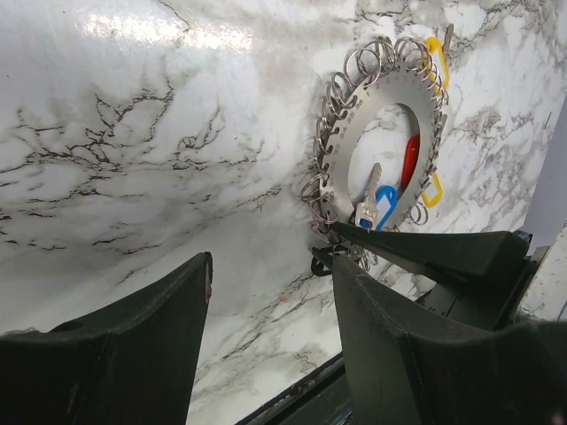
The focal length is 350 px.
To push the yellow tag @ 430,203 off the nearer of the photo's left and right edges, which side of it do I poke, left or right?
Left
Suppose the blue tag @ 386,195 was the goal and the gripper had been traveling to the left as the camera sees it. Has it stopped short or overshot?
Overshot
